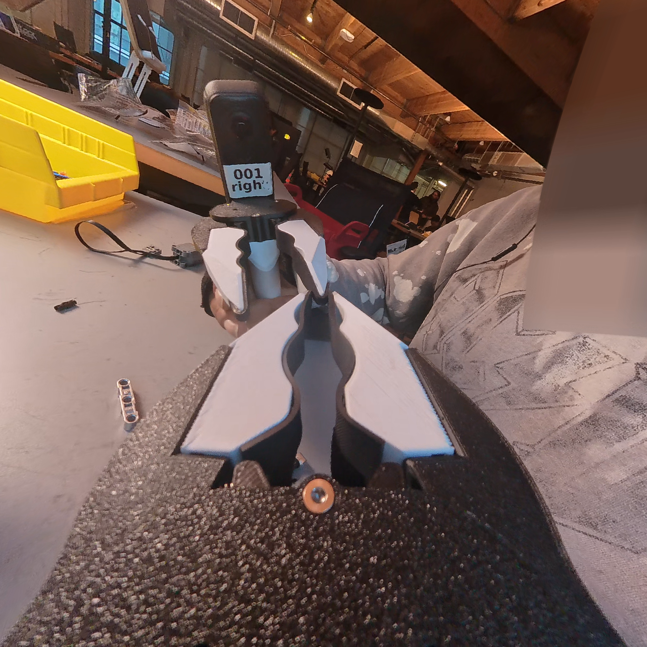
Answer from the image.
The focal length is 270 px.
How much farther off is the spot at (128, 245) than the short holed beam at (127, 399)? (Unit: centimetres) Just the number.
17.9
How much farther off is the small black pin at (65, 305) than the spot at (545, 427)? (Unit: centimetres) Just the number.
5.2
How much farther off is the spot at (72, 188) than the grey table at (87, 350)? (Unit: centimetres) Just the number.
11.0
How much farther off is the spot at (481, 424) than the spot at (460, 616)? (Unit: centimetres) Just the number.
3.1
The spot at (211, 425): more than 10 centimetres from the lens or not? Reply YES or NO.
NO.
